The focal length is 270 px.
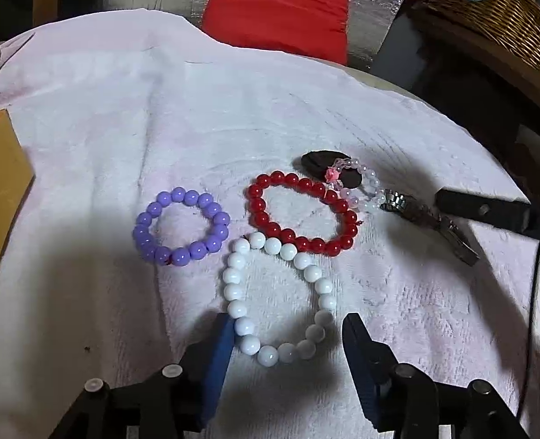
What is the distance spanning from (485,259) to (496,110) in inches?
31.45

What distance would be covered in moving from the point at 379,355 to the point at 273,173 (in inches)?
5.14

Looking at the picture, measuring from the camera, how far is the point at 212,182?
174 mm

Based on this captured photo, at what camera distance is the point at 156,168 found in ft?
0.572

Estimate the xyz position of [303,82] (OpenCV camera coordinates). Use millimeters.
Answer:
(43, -194, 343)

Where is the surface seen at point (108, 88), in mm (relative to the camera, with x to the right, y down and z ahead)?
(-202, -169, 266)

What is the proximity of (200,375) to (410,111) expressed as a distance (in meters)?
0.460

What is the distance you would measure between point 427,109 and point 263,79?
337 mm

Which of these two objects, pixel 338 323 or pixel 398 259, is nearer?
pixel 338 323

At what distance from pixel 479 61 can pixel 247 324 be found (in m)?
0.806

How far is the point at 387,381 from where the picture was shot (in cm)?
6.7

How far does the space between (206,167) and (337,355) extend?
145 millimetres

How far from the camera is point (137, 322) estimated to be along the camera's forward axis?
11.1cm

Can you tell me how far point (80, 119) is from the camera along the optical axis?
0.209m

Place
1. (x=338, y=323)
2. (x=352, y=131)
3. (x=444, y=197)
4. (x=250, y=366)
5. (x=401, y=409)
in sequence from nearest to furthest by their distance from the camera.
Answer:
1. (x=401, y=409)
2. (x=250, y=366)
3. (x=338, y=323)
4. (x=444, y=197)
5. (x=352, y=131)

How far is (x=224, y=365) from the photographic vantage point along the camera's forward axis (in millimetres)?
92

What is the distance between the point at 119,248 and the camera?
0.134 meters

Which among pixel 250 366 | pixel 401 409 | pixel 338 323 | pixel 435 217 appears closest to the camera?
pixel 401 409

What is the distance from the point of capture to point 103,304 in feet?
0.370

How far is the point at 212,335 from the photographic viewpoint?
98mm

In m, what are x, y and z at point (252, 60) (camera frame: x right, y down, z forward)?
(-0.031, -0.255, 0.378)

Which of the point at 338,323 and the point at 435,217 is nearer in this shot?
the point at 338,323

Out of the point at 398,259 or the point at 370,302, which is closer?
the point at 370,302
